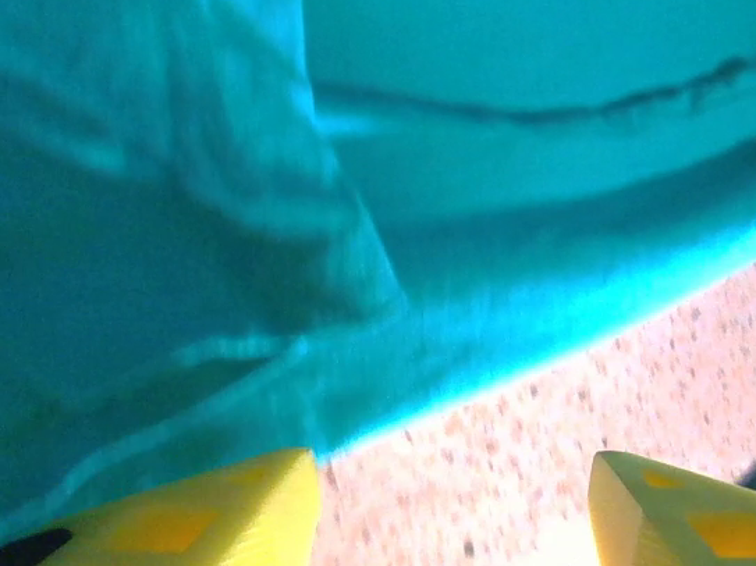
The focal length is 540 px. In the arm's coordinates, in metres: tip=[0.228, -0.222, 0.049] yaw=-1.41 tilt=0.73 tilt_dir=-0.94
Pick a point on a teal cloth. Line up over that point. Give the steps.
Teal cloth: at (326, 189)
Where the gripper would land: (362, 416)
Gap right in the image ~ -0.008 m
Gap up in the image ~ 0.049 m
Image right, in the arm's axes = (cos(yaw), sin(yaw)) = (cos(-1.41), sin(-1.41)) = (0.160, -0.987)
Image up, in the arm's axes = (-sin(yaw), cos(yaw)) = (0.987, 0.160)
Move = gap right * image right + gap up * image up = -0.008 * (0.160, -0.987) + 0.049 * (0.987, 0.160) = (0.047, 0.016) m
Target = tip + move = (0.228, -0.222) + (0.047, 0.016) = (0.275, -0.206) m
Length of the move = sqrt(0.047**2 + 0.016**2) = 0.050 m
Lined up before moving (within 0.02 m)? 0.050 >= 0.02, so no
